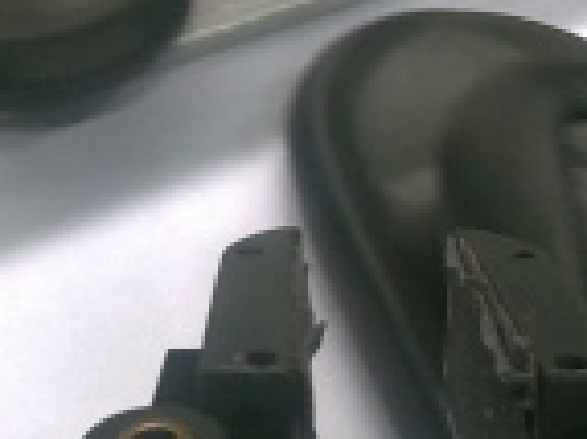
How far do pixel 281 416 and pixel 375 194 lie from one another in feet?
0.427

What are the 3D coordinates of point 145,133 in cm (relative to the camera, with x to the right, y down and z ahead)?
(-4.0, -2.3, 24.6)

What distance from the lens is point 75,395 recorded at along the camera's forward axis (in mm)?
192

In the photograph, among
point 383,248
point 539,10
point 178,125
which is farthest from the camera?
point 539,10

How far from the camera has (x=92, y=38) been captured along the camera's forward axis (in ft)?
0.718

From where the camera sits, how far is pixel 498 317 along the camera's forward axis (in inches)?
3.57

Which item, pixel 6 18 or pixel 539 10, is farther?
pixel 539 10

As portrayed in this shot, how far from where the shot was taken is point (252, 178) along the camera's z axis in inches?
9.34

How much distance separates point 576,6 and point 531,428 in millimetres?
246

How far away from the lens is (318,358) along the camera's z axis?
201 millimetres

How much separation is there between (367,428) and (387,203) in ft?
0.168

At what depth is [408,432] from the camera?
0.624 ft

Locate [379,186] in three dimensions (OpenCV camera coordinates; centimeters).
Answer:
(2.0, -0.7, 20.7)

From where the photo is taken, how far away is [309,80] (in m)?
0.236

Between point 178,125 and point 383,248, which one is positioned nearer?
point 383,248

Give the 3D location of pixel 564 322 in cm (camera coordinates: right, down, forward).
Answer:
(2.7, 1.0, 8.7)

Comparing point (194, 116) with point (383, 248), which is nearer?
point (383, 248)

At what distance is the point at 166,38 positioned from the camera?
0.231m

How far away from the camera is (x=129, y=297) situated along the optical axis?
0.209 metres

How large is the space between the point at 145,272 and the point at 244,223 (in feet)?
0.094

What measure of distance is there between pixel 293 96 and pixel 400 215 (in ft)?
0.232

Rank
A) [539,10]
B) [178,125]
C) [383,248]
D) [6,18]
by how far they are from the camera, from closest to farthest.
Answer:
[383,248], [6,18], [178,125], [539,10]

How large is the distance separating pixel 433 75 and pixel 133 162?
0.081 m
